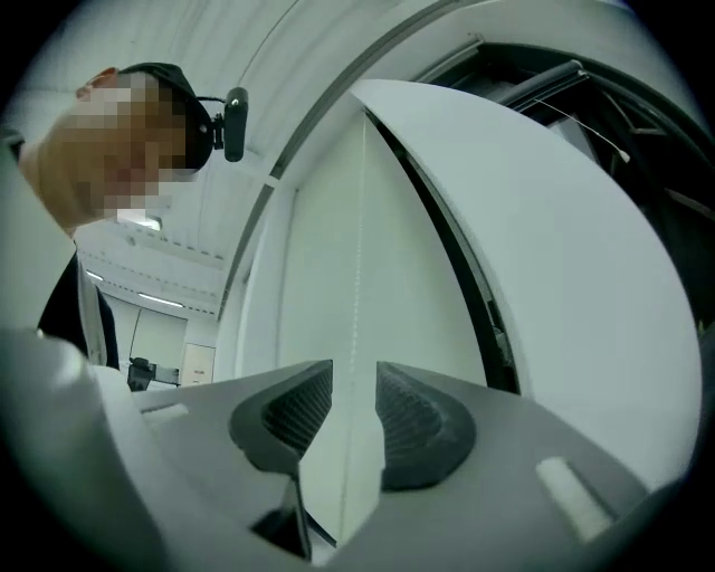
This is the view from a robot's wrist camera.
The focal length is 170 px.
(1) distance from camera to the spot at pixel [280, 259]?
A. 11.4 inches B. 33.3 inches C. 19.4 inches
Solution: B
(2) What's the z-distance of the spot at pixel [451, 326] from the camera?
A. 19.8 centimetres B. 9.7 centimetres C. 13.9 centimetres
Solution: A
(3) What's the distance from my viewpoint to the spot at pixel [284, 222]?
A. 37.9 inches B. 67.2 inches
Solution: A
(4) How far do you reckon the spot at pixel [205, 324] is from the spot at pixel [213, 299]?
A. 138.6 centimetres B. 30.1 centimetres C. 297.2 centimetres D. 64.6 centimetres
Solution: A
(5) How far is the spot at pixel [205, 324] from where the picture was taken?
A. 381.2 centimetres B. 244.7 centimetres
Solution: A
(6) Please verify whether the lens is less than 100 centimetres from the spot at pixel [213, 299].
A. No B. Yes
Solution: A
